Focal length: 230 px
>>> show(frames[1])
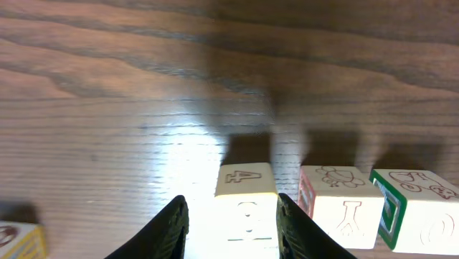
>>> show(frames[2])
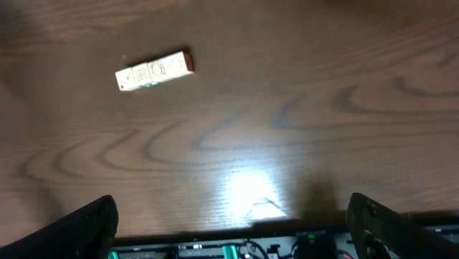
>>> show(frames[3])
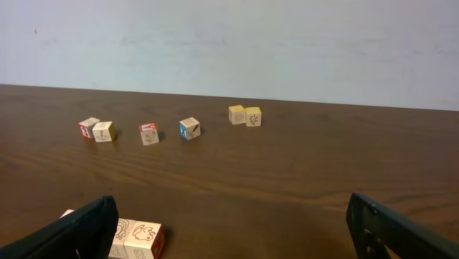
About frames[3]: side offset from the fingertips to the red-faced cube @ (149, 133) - Left: 0.14 m.
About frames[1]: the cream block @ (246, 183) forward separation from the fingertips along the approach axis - 0.02 m.
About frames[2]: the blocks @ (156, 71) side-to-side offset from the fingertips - Left: 0.11 m.
